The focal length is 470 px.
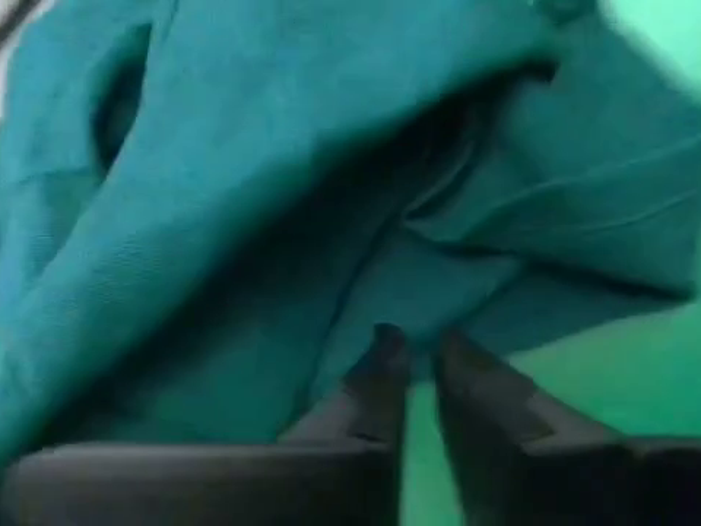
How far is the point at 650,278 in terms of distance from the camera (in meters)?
0.129

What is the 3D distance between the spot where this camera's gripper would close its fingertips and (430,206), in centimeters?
4.2

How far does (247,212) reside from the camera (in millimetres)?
90

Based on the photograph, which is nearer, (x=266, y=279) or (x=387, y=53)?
(x=387, y=53)

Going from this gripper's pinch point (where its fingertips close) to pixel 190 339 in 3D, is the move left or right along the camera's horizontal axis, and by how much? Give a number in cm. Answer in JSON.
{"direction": "left", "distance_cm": 5.4}

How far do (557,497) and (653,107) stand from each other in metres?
0.133

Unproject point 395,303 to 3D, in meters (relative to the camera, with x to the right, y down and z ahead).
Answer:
(0.013, 0.012, 0.136)

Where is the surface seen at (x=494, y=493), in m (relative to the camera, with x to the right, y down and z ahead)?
(0.021, 0.034, 0.067)

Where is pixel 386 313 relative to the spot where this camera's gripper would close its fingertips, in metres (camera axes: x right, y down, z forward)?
(-0.005, -0.006, 0.027)

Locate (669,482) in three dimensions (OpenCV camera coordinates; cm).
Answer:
(2.4, 1.7, 3.4)

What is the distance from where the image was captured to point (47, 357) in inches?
3.59

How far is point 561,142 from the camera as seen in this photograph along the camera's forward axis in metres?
0.123

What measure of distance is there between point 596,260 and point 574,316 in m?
0.020

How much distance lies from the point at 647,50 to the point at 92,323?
175 millimetres

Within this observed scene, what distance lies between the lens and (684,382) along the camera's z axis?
0.421 ft

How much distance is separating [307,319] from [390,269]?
2.8 centimetres

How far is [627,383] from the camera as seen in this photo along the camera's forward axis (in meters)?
0.132

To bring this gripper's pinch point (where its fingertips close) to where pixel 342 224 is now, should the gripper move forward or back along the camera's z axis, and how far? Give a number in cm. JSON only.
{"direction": "forward", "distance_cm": 2.1}

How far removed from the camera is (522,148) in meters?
0.121

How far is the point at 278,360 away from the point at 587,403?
8.9 centimetres

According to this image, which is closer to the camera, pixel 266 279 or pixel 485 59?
pixel 485 59

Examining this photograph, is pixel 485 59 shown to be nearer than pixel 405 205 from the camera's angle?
Yes

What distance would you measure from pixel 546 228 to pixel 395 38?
64mm

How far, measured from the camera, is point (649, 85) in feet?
0.460

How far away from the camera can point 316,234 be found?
0.127m
